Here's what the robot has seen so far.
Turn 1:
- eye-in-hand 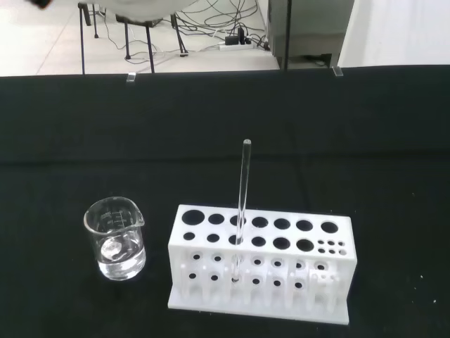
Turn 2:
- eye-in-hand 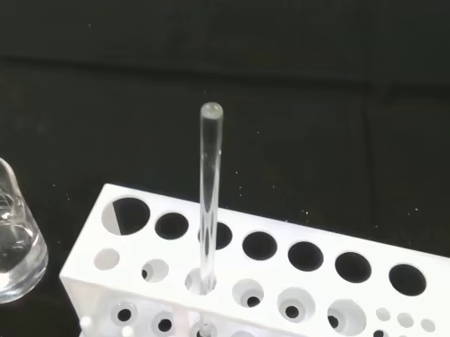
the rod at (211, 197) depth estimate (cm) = 23
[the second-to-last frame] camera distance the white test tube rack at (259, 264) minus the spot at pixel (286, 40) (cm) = -182
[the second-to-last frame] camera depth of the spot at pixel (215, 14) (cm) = 328
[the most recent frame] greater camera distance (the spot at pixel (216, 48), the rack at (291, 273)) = spot at pixel (216, 48)
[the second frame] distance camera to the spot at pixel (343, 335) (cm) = 30
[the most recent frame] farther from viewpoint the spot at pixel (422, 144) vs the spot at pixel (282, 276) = spot at pixel (422, 144)
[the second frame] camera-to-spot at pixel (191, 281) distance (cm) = 33
